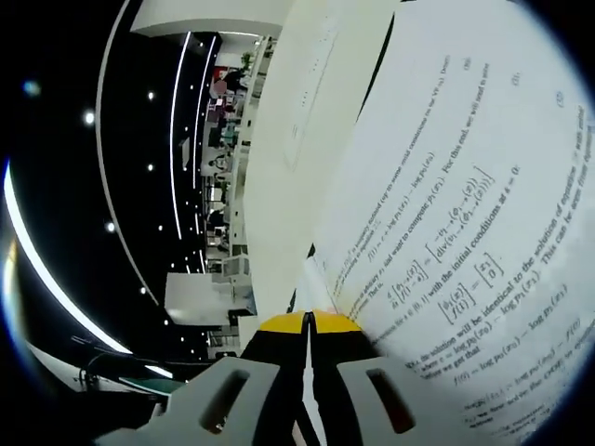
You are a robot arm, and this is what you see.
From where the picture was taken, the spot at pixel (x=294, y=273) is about 245 mm away.
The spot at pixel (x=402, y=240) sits 81 mm from the camera.
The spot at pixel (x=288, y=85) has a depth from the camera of 298 mm.
